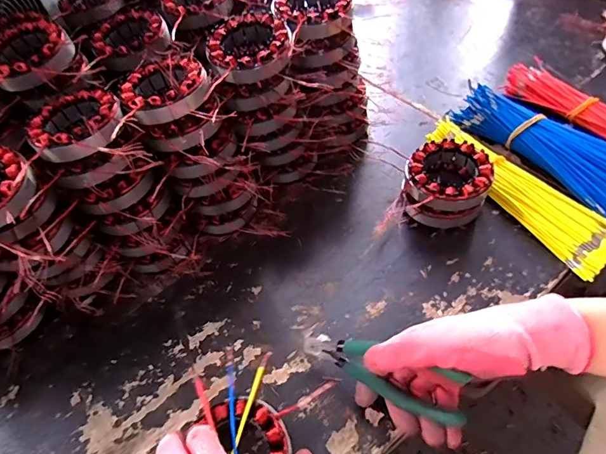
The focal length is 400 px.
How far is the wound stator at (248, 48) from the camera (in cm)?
41.8
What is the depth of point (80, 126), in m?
0.360
